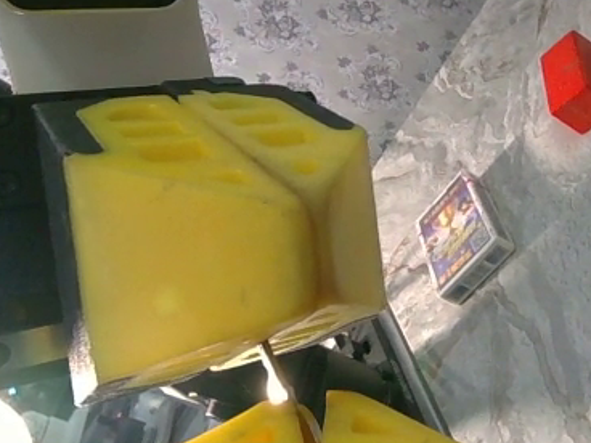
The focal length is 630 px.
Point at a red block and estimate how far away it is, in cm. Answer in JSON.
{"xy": [577, 79], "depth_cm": 38.1}
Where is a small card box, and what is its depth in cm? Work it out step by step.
Position in the image: (468, 233)
Opposite edges: (429, 270), (493, 207)
Size in the image = sqrt((493 - 429)^2 + (270 - 207)^2) = 90 px
Actual size ≈ 6.3 cm
Depth = focal length * actual size / size in the image = 630 * 6.3 / 90 = 44.1 cm
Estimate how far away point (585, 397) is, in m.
0.31
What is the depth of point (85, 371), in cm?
9.9
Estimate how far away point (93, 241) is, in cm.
8.9
